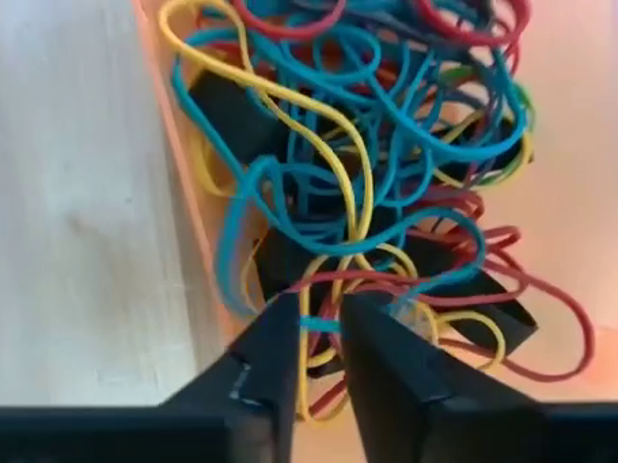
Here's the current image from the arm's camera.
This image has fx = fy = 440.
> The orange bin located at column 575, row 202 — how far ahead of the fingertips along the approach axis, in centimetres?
Around 9.7 centimeters.
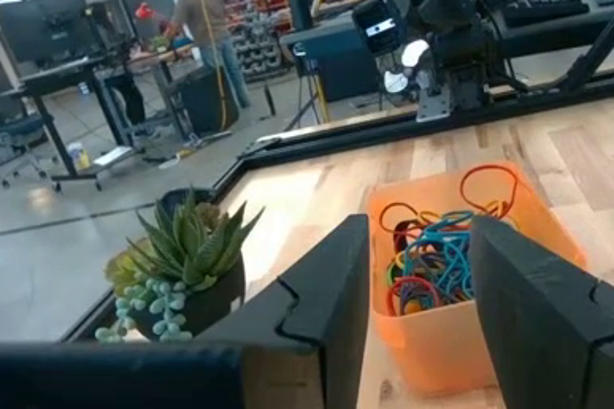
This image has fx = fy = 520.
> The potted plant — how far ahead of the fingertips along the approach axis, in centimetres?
Around 19.6 centimeters.
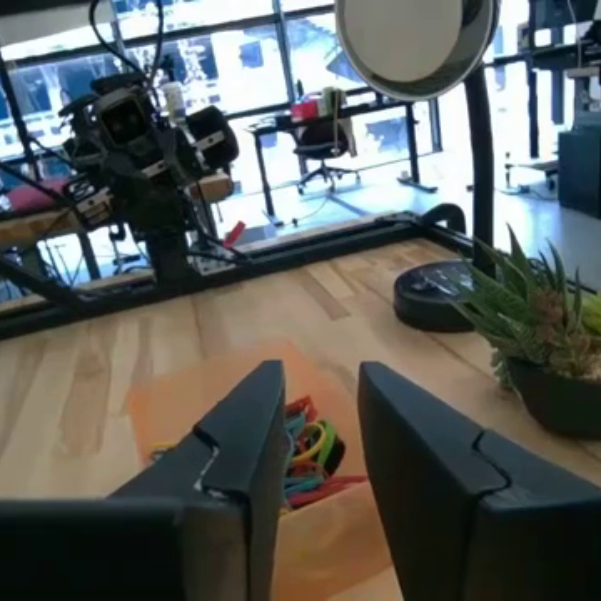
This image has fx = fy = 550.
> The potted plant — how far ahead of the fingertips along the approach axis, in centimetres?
Around 20.1 centimeters.
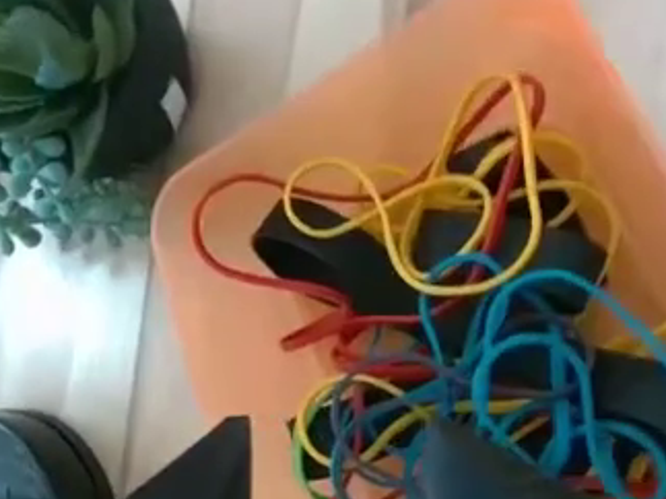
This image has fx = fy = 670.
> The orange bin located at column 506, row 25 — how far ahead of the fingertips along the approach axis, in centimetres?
Around 8.9 centimeters.
